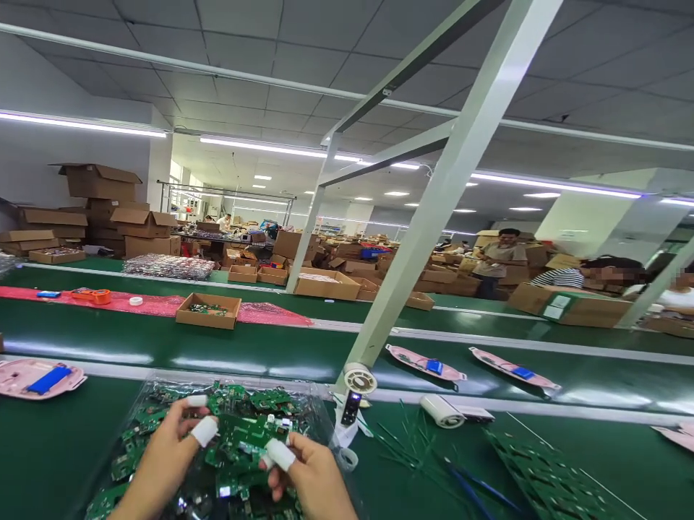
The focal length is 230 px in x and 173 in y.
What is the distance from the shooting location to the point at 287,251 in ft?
10.107

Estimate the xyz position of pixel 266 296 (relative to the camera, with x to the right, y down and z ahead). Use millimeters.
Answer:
(-406, 261, 1170)

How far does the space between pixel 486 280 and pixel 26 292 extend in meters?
6.655

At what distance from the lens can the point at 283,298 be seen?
3.950 feet

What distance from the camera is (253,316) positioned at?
847mm

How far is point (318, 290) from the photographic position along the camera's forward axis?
50.67 inches

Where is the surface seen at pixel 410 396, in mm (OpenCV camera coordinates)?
(146, 470, 710)

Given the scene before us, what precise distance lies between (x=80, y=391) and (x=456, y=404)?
842 mm

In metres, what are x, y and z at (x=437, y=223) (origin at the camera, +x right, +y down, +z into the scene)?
(0.142, -0.085, 0.503)

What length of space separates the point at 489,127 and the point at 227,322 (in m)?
0.843

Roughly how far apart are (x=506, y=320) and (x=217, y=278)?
2275mm

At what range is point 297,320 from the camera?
92.8 centimetres

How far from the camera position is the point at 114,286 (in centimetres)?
83.6

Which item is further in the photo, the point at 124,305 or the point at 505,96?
the point at 124,305

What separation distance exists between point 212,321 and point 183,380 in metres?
0.290

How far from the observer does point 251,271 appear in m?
1.441

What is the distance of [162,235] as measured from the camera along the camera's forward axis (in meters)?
2.036

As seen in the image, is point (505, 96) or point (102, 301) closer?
point (505, 96)

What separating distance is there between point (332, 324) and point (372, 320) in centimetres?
51.2

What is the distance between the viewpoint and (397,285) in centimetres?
52.8
